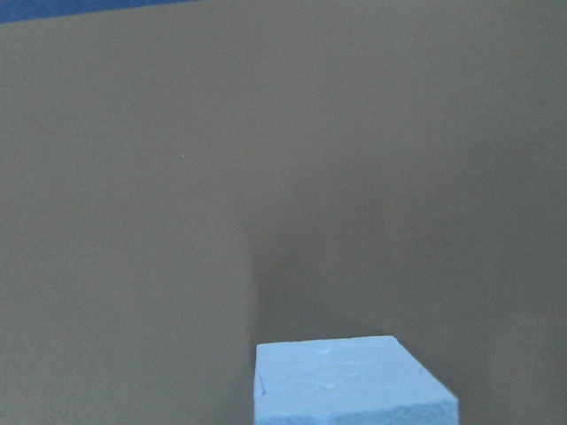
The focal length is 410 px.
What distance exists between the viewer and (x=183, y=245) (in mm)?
179

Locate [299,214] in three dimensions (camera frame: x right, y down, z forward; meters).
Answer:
(0.007, 0.000, 0.182)

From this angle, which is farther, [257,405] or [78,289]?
[78,289]

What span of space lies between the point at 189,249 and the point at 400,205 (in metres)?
0.096

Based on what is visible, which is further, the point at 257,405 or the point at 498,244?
the point at 498,244

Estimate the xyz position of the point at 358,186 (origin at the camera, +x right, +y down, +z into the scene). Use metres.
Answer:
(0.033, -0.012, 0.183)

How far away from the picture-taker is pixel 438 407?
0.381 ft

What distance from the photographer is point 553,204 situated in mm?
187

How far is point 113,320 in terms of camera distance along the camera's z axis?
0.584 feet

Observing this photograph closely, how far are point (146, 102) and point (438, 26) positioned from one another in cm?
13.5

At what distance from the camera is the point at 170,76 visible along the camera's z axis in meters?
0.179

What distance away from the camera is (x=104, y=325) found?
178 mm

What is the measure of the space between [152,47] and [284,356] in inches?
5.59

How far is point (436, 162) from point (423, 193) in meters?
0.015

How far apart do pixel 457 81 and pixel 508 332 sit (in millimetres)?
116

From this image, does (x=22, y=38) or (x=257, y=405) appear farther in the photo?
(x=22, y=38)

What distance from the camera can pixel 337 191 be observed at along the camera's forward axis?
183 millimetres

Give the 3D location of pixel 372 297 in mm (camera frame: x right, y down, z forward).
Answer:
(40, 37, 183)

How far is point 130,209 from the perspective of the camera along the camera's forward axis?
17.8cm

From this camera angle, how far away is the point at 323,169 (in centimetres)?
18.2

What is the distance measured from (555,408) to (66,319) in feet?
0.731
